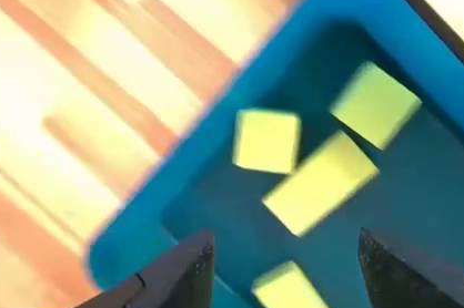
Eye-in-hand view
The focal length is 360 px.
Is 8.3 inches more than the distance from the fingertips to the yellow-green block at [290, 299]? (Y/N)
Y
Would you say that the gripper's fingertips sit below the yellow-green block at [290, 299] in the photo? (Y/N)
N
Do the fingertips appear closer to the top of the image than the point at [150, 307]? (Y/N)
Y
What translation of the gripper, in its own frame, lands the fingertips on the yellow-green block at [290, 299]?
0.4 inches right, 3.7 inches down and 3.5 inches forward
